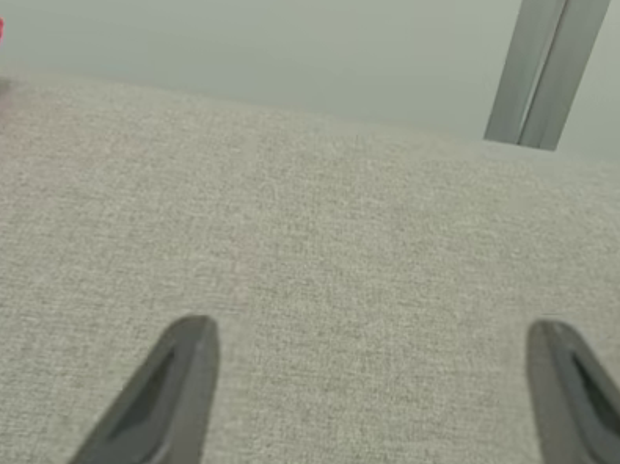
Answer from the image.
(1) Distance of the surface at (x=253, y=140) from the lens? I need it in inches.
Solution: 15.4 in
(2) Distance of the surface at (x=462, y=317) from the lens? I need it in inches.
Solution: 10.9 in
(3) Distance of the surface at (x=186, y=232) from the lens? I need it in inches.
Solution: 11.9 in
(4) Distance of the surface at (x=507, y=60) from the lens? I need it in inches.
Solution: 28.2 in
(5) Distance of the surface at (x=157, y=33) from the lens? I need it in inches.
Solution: 28.5 in
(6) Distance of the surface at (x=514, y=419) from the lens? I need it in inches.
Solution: 9.3 in
